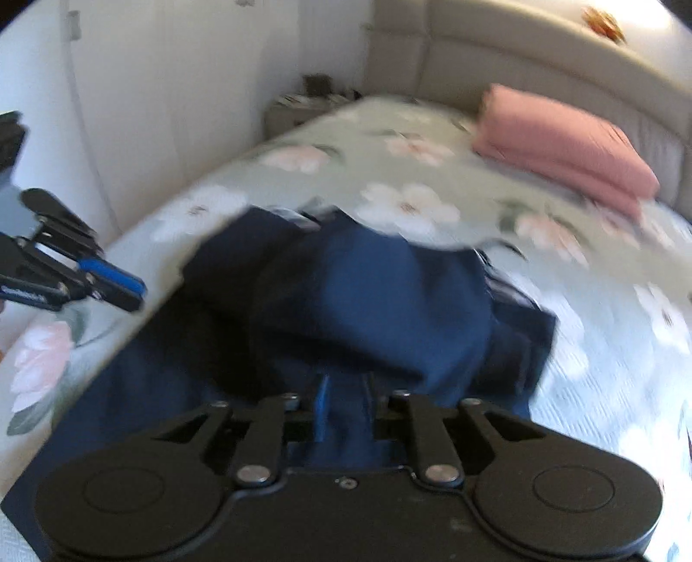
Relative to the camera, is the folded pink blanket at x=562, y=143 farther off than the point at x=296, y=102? No.
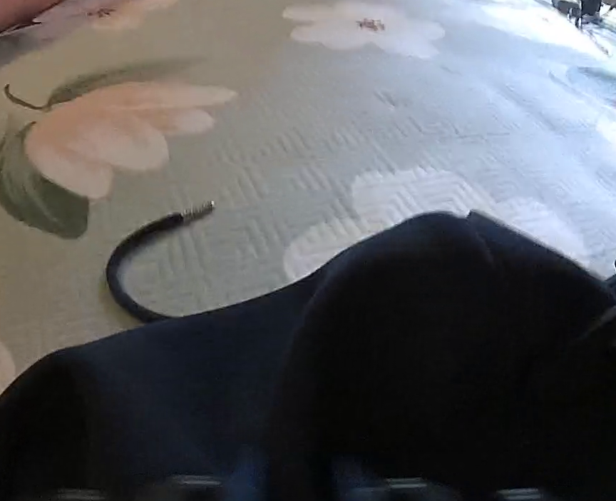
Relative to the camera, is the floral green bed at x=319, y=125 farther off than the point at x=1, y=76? No.
